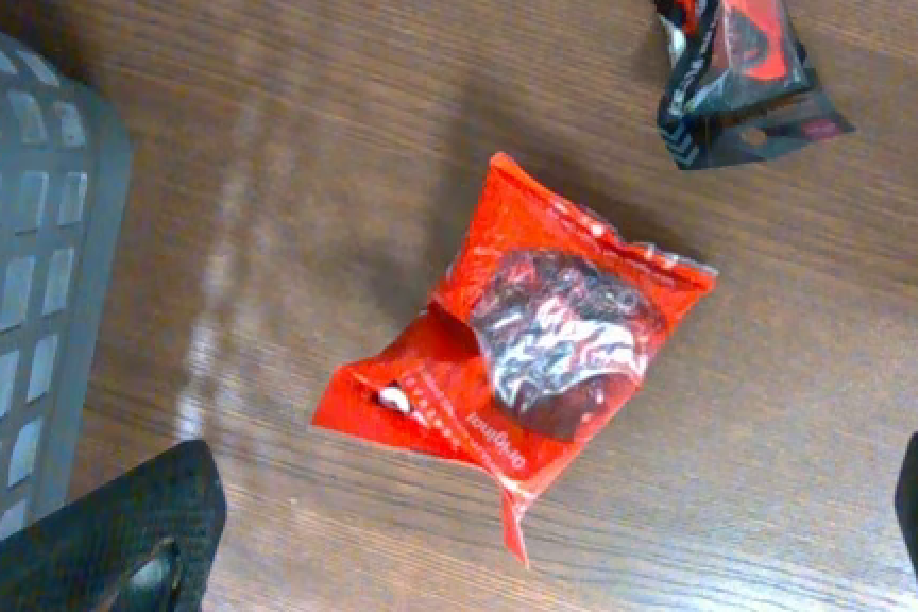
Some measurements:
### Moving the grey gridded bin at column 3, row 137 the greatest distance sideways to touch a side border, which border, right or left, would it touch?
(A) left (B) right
(B) right

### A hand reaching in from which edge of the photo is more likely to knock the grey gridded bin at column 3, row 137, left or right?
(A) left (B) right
(A) left

